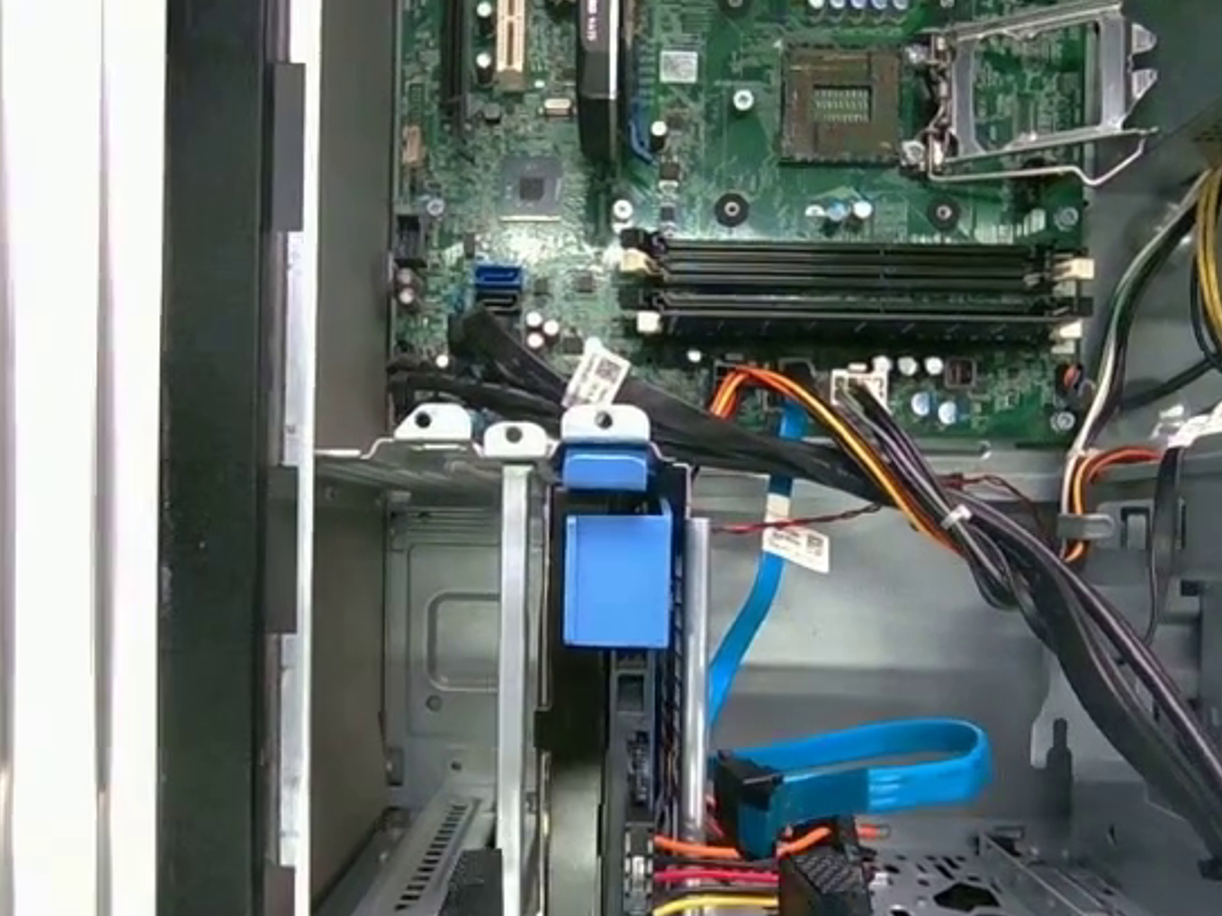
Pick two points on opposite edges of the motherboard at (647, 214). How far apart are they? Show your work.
Real span ≈ 24.4 cm
Endpoints: (397, 212), (1081, 218)
Span in pixels = sqrt((1081 - 397)^2 + (218 - 212)^2) = 684 px
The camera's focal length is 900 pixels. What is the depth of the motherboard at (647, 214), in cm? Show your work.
Distance = focal length * real span / span in pixels = 900 * 24.4 / 684 = 32.1 cm
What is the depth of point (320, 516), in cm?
24.6
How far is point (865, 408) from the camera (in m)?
0.282
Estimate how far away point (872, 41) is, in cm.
31.6
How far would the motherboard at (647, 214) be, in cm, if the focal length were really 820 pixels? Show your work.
Distance = focal length * real span / span in pixels = 820 * 24.4 / 684 = 29.3 cm
